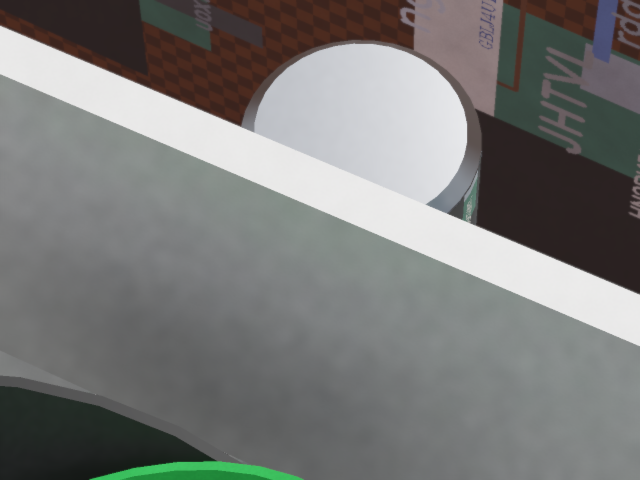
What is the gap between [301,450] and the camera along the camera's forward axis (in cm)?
77.2

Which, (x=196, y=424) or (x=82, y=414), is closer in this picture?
(x=82, y=414)

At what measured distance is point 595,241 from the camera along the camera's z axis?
4.525ft

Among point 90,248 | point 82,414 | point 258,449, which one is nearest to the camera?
point 82,414

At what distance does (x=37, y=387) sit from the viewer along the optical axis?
0.65 meters

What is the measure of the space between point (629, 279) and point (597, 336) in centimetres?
76.5

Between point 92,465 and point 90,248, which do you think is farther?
point 90,248

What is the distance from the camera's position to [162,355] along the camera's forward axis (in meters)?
0.76

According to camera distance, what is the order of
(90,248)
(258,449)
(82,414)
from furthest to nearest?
(258,449) > (90,248) > (82,414)

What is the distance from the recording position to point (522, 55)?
1275 mm

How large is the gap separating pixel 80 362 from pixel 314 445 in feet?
0.27

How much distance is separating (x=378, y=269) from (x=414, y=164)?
0.198 ft

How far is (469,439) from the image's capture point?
2.338 ft

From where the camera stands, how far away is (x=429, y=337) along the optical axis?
67.5 centimetres

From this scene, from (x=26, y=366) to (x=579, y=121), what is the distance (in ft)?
1.76

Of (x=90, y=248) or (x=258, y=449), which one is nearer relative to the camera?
(x=90, y=248)

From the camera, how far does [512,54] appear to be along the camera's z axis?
1.28 meters

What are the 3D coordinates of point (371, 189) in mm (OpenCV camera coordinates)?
(13, -12, 651)

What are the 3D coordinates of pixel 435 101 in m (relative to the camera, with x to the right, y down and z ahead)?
(0.032, -0.038, 0.721)

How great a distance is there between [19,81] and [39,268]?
9.9 centimetres

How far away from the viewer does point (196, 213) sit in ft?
2.23

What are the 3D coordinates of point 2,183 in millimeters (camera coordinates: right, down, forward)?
(-87, -15, 721)

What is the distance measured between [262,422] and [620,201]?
0.60 meters
